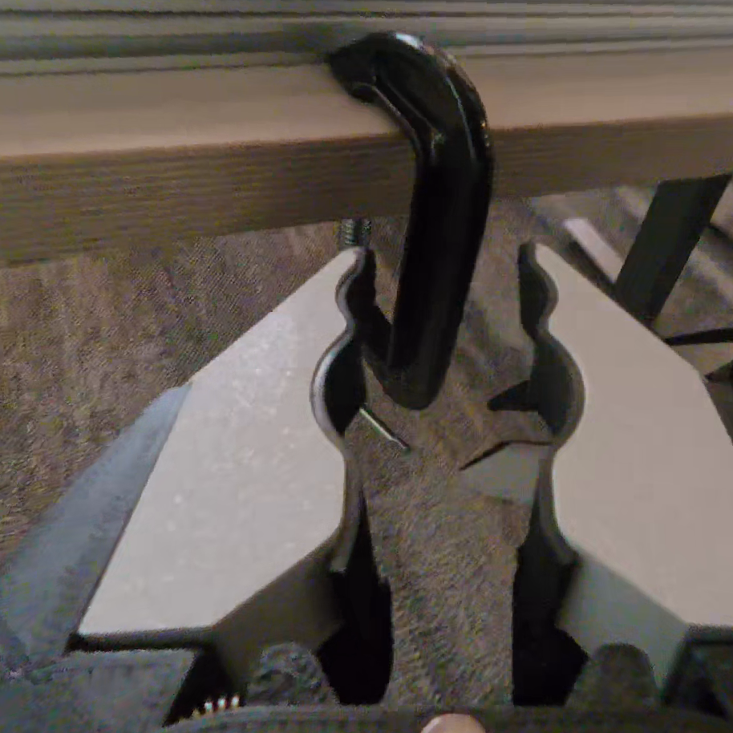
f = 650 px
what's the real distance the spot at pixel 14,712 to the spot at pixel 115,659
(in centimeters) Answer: around 0.8 centimeters
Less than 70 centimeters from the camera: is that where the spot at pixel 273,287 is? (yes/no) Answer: no
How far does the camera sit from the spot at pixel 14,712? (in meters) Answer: around 0.064 meters
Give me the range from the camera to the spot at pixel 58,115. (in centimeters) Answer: around 17.6 centimeters
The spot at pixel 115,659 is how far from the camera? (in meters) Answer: around 0.067 meters
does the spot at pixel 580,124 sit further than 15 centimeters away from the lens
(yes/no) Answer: yes
